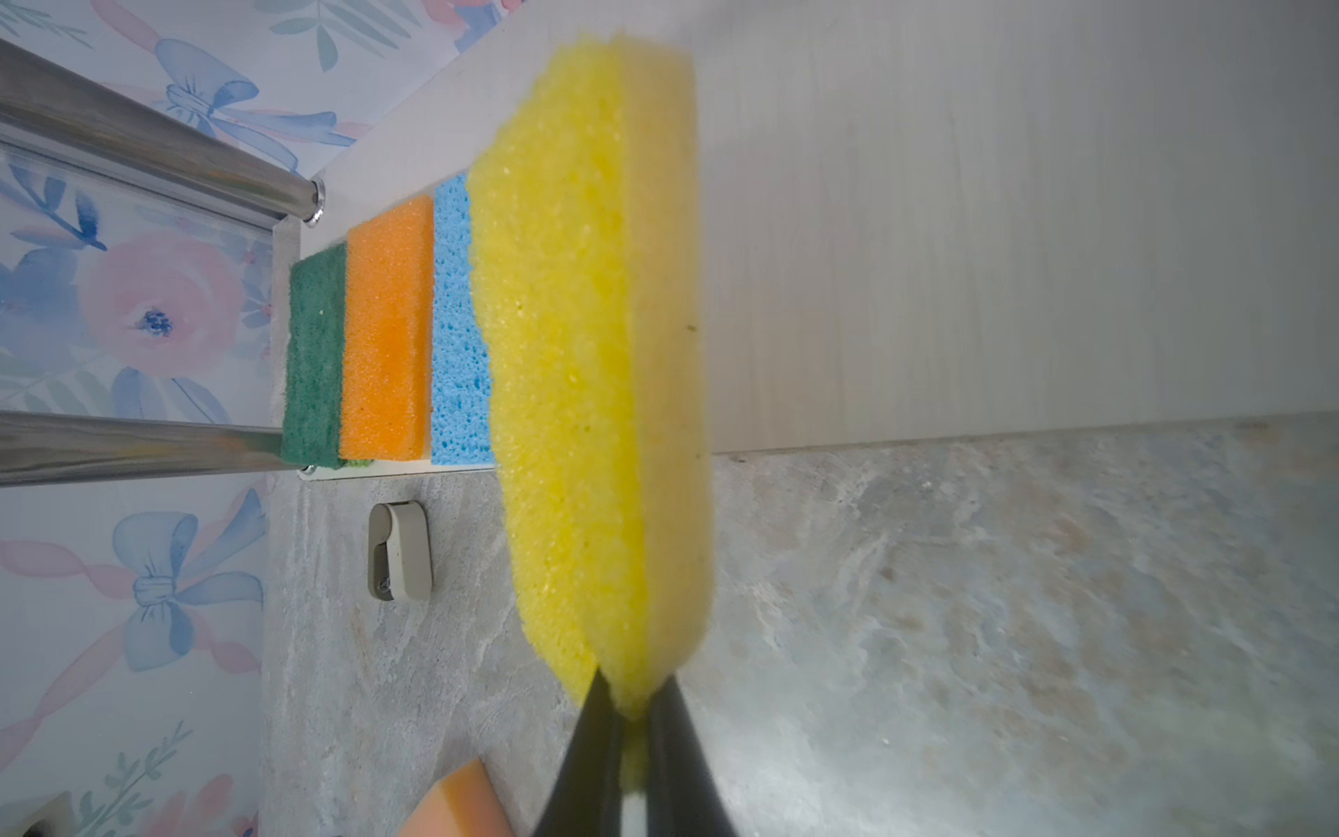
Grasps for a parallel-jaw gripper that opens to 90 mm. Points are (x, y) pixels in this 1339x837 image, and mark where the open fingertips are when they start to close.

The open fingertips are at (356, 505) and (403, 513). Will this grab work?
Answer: No

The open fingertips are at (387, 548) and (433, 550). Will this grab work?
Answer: Yes

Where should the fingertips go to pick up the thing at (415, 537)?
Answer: [[406, 609], [420, 495]]

